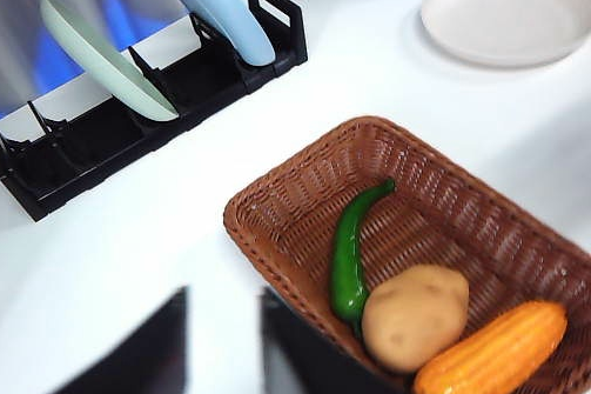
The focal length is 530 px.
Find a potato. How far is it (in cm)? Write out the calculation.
Position in the image: (415, 316)
Edges: (367, 349), (464, 278)
Span in the image = sqrt((464 - 367)**2 + (349 - 278)**2) = 120 px
Physical span ~ 9.5 cm
Distance = focal length * physical span / span in the image = 530 * 9.5 / 120 = 42.0 cm
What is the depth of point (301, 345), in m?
0.10
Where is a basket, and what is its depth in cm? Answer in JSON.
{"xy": [443, 219], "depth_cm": 49.0}
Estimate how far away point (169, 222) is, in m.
0.58
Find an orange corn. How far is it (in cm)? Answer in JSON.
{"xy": [490, 364], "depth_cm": 36.8}
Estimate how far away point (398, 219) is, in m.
0.51
